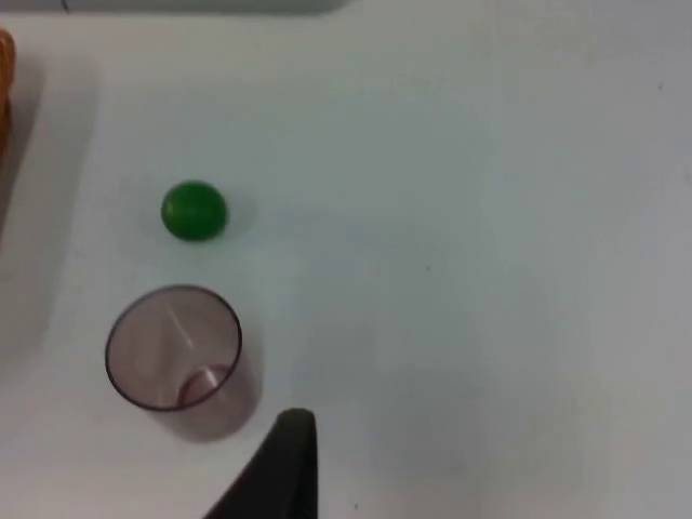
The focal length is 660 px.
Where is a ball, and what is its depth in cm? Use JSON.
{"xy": [193, 211], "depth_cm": 45.7}
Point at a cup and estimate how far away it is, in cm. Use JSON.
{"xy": [175, 358], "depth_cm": 40.8}
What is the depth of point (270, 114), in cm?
54.5
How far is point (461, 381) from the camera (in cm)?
42.7
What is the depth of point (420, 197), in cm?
49.9
